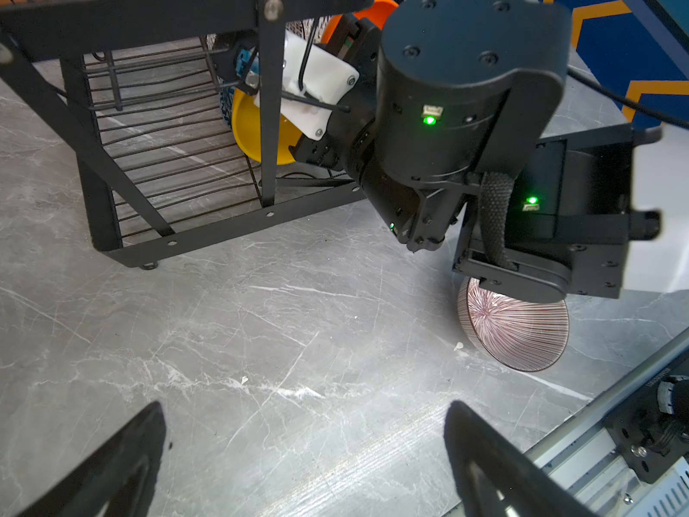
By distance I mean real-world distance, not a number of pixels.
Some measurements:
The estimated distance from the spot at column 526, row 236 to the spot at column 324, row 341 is 0.217 metres.
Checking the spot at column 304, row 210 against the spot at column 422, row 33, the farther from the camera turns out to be the spot at column 304, row 210.
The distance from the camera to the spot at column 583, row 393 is 0.382 metres.
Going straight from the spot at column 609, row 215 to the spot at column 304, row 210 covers 0.245 metres.
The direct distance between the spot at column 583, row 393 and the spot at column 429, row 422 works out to 0.199 metres.
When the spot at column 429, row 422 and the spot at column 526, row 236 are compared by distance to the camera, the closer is the spot at column 526, row 236.
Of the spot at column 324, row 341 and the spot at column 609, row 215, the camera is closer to the spot at column 609, row 215.
